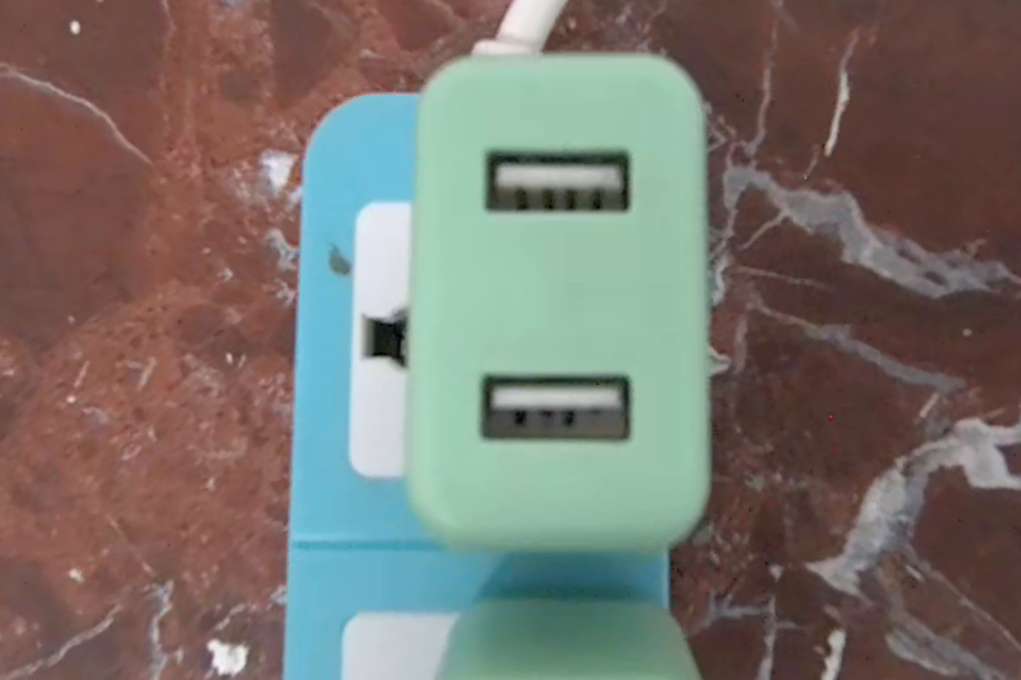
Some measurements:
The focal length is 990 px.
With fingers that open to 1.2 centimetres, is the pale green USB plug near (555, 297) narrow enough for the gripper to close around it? No.
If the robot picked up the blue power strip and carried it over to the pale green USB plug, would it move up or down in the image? Up.
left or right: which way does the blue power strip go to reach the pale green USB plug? Right.
